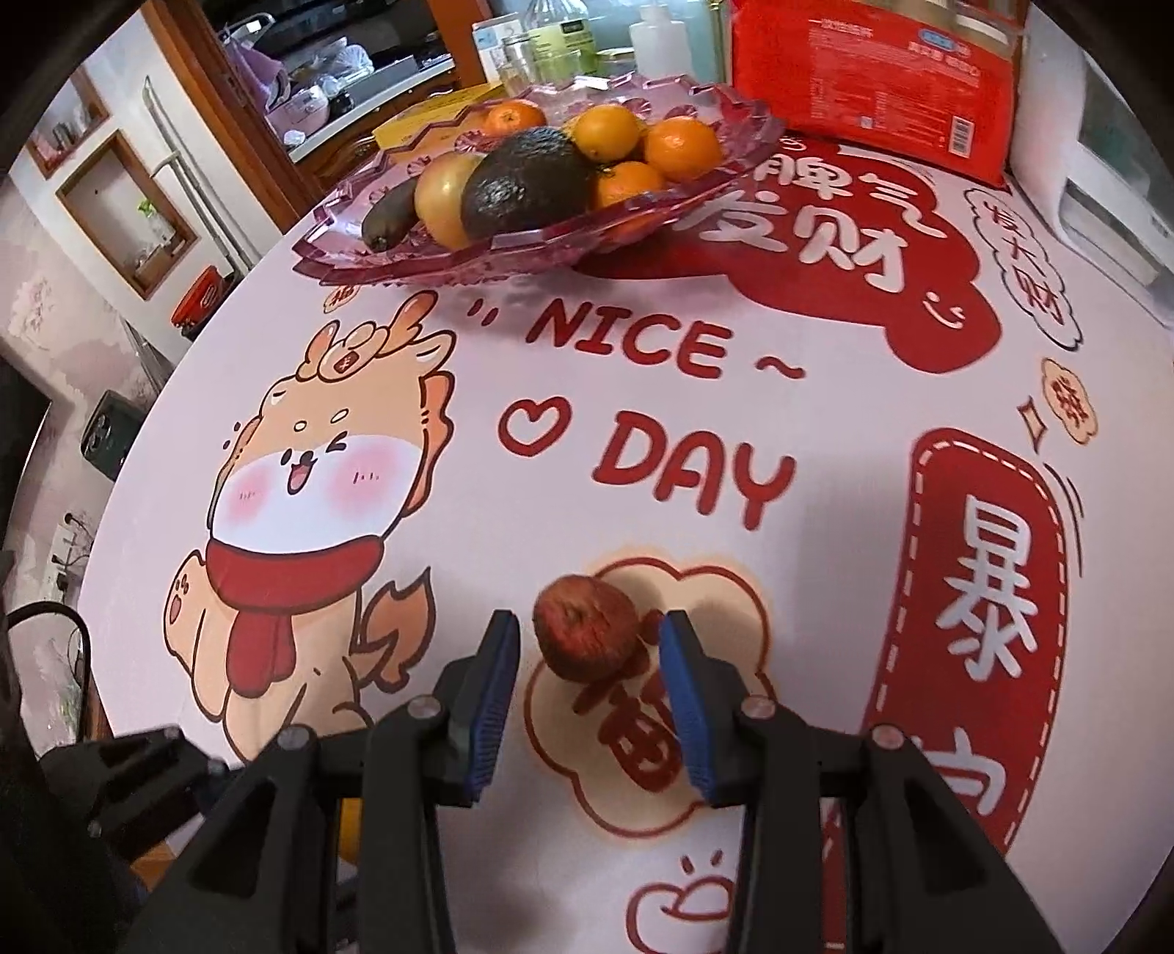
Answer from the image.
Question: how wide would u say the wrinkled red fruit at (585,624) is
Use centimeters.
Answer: 2.8 cm.

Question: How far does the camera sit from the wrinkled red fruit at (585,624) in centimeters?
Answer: 11.6 cm.

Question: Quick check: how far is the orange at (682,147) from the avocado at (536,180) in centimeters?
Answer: 7.5 cm.

